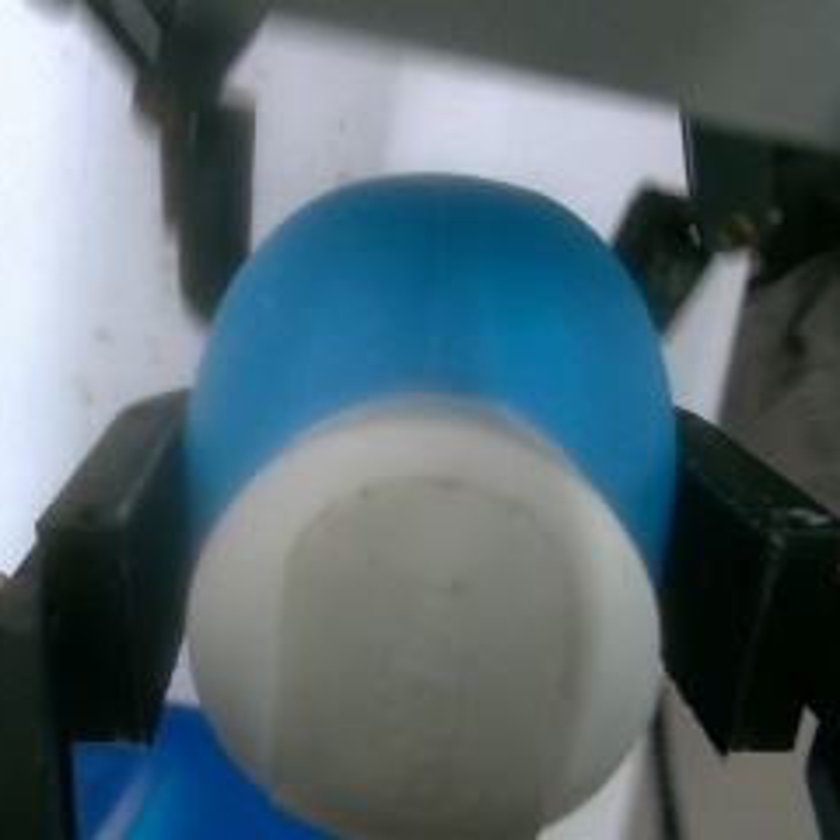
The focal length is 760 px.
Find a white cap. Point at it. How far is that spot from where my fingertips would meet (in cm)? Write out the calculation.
Where the fingertips would meet: pixel (390, 471), depth ≈ 11.4 cm
White cap: pixel (425, 628), depth ≈ 6.3 cm
Forward = object depth − fingertip depth = 6.3 − 11.4 = -5.1 cm
Right of the fingertips ≈ -0.1 cm
Down from the fingertips ≈ 1.0 cm
Total distance = √(forward² + right² + down²) = √((-5.1)² + (-0.1)² + 1.0²) = 5.2 cm
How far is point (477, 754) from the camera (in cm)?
6.5
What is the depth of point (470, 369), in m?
0.07
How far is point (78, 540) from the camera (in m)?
0.07
